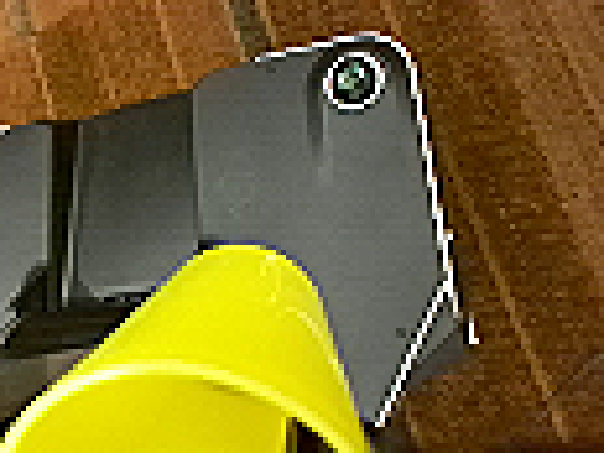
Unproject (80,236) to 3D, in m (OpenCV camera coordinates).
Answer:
(-0.260, 0.012, 0.534)

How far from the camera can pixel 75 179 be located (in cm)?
55.0

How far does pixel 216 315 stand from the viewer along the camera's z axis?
116 millimetres

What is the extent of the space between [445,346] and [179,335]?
363 millimetres

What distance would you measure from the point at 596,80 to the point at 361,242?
45.1 cm

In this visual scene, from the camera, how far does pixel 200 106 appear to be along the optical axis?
1.599 ft

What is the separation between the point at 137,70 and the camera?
2.670 feet

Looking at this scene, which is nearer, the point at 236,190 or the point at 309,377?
the point at 309,377

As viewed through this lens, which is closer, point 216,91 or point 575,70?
point 216,91

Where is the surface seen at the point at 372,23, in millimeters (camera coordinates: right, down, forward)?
(105, -308, 720)

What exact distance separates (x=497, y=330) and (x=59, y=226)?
0.583 m

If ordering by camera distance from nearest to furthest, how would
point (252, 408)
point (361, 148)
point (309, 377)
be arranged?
point (309, 377), point (252, 408), point (361, 148)

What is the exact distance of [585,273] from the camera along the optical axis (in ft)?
2.125

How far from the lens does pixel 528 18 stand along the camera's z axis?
0.673 m

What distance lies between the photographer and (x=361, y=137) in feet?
1.443

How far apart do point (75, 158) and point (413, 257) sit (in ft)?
1.355

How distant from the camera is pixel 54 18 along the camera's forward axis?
863 millimetres

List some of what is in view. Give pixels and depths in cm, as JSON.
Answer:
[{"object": "yellow bowl", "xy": [205, 372], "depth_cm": 8.5}]
